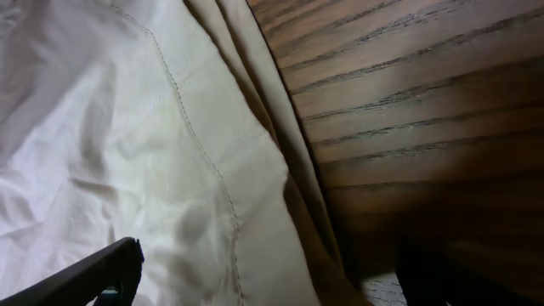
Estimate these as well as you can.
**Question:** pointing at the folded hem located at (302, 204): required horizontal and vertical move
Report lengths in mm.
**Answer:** Right: 13 mm / up: 5 mm.

